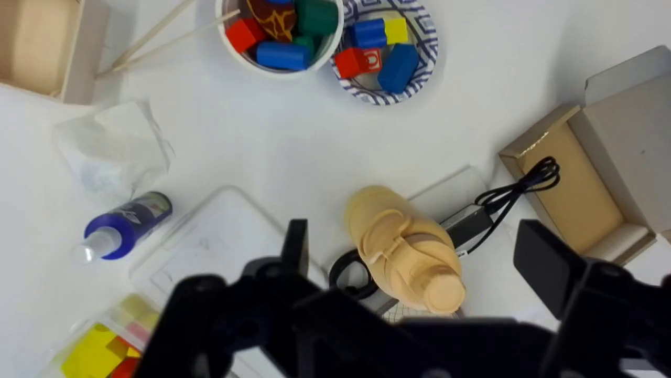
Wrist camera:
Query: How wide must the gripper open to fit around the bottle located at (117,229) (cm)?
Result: 4.9
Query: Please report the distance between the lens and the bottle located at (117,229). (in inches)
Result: 16.0
